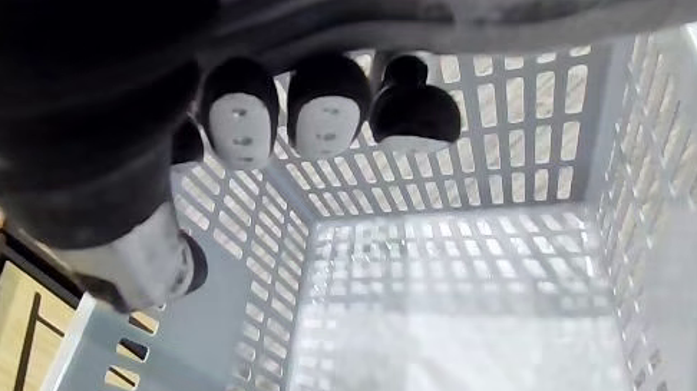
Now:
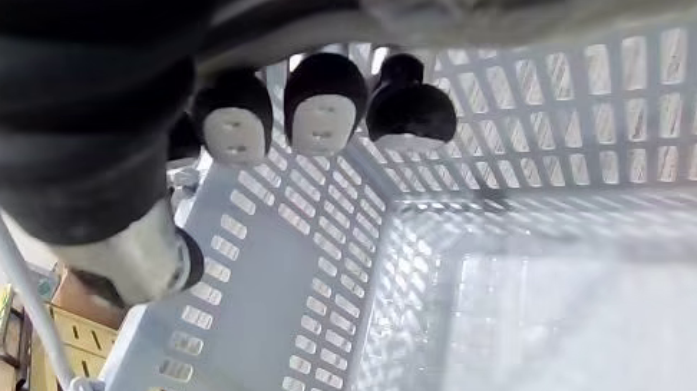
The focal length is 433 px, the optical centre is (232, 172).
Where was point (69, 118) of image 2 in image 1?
on the gripper
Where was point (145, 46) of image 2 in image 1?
on the gripper
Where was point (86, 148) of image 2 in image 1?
on the gripper
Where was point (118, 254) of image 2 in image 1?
on the gripper
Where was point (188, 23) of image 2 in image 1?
on the gripper
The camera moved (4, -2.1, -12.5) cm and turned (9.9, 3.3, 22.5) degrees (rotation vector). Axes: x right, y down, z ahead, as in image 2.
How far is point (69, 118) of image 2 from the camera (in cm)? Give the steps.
Match in image 1: it moves with the camera, so can't triangulate
Depth ≈ 6.0 cm
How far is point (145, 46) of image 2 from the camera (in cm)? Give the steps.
Match in image 1: it moves with the camera, so can't triangulate
Depth ≈ 5.7 cm
